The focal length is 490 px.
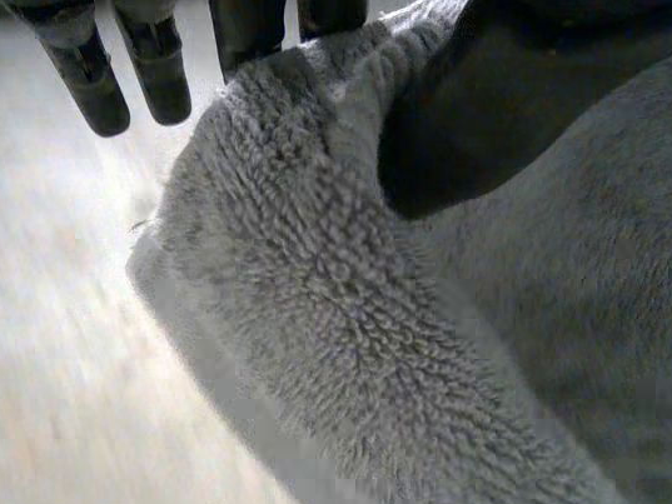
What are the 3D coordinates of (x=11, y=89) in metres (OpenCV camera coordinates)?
(-0.662, -0.333, 0.976)

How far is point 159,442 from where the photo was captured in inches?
22.99

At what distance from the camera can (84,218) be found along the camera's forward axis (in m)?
0.80

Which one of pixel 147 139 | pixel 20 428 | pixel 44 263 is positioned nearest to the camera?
pixel 20 428

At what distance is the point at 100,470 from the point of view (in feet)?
1.81

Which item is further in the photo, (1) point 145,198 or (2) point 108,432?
(1) point 145,198

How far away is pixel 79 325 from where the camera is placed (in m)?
0.67

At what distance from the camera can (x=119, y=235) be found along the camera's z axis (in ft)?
2.59

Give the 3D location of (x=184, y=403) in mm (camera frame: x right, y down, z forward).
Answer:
(-195, 195, 620)

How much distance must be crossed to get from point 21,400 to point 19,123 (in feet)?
1.91

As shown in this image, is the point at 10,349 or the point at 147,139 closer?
the point at 10,349

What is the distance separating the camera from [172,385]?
632mm

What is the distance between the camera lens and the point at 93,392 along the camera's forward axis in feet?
2.01

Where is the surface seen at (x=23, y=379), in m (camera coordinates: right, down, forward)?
(-0.403, 0.165, 0.610)

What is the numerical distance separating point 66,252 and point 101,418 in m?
0.29

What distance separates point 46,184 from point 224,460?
1.920ft

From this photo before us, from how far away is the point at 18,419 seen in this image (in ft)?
1.89

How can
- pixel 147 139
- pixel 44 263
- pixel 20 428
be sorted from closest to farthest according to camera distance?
pixel 20 428
pixel 44 263
pixel 147 139

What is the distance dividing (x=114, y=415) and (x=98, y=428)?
0.02m

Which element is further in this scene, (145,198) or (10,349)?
(145,198)

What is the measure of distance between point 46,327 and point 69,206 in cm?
24.1

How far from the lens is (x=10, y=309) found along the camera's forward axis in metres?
0.68

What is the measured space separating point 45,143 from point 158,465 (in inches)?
25.69
